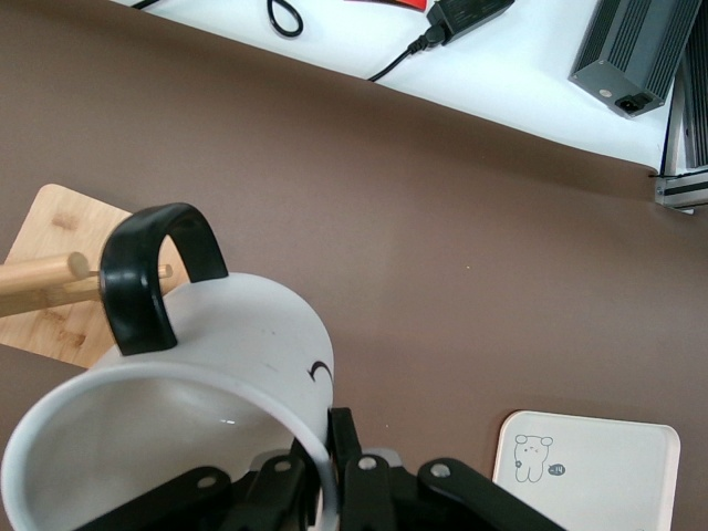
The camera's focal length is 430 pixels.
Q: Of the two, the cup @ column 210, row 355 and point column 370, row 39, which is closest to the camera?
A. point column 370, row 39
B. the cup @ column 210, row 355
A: B
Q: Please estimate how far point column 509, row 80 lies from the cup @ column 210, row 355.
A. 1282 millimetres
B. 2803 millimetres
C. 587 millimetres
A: C
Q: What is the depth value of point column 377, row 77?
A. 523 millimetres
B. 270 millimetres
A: A
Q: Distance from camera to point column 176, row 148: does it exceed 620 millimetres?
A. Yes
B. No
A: B
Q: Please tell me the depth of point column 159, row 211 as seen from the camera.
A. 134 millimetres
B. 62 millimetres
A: A
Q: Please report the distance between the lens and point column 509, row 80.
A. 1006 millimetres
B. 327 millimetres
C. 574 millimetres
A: C
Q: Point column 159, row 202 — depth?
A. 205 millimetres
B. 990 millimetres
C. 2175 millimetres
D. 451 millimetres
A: D
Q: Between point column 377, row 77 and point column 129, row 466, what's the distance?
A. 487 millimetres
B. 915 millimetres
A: A
